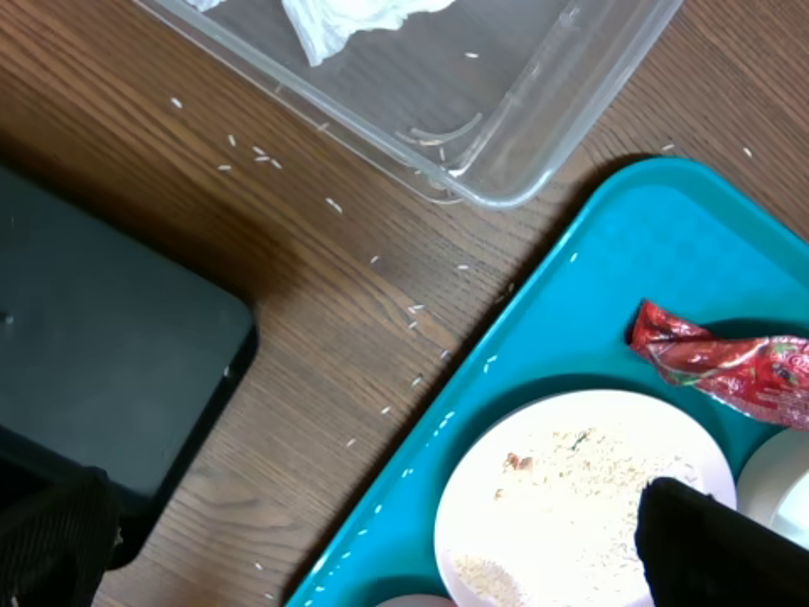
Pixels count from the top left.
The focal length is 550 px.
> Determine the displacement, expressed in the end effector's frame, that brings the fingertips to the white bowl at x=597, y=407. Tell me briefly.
It's 0.129 m right, 0.125 m down and 0.193 m forward.
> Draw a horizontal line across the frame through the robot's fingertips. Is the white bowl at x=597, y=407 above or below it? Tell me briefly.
In the frame, the white bowl at x=597, y=407 is above the robot's fingertips.
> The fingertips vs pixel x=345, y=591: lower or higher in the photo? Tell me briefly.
In the photo, the fingertips appear higher than pixel x=345, y=591.
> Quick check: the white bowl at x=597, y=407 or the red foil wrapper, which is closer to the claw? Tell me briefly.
Nearer: the white bowl
